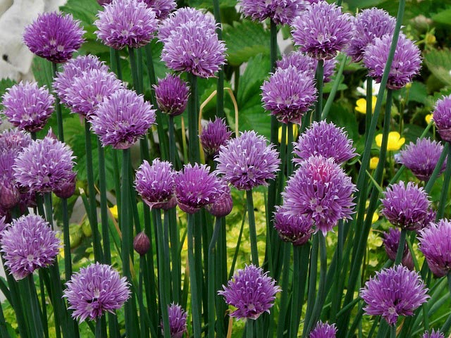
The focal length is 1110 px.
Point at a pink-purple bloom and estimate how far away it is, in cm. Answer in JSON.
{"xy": [394, 293], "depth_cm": 51.7}
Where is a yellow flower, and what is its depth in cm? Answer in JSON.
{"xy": [392, 141], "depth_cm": 91.4}
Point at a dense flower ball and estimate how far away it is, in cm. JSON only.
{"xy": [320, 193], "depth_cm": 47.9}
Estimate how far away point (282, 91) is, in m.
0.54
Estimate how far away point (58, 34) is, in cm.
56.6
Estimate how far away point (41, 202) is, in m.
0.56
